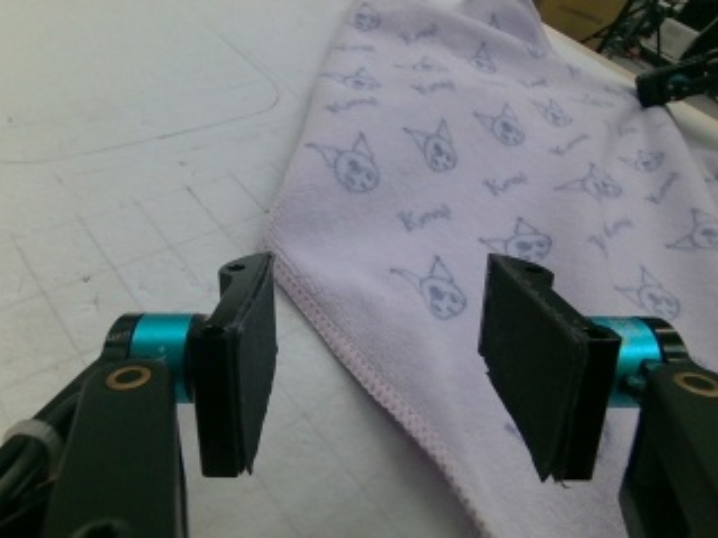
Between the surface at <299, 402> and the surface at <236, 382>, the one more in the foreground is the surface at <236, 382>.
The distance of the surface at <454, 297> from the surface at <640, 462> is about 10.7 cm.
The range from the camera to the surface at <454, 297> is 17.4 cm.
The camera sees the surface at <640, 462> at a depth of 6.9 cm.
